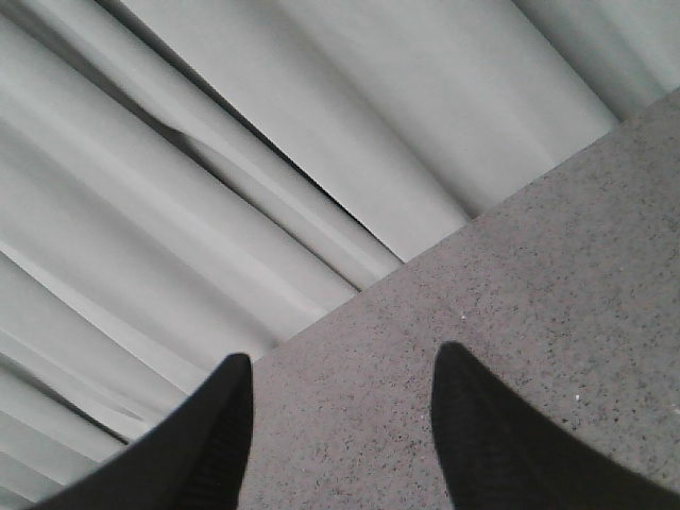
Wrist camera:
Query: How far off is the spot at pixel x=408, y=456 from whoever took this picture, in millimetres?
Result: I'd say 407 millimetres.
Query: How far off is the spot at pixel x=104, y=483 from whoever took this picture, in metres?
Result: It's about 0.067 metres away.
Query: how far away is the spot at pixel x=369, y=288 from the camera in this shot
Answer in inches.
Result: 25.9 inches from the camera.
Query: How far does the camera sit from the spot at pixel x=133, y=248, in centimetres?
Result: Close to 70.2 centimetres.
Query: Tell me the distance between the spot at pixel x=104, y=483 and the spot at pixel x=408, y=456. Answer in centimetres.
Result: Straight line: 37.4 centimetres.
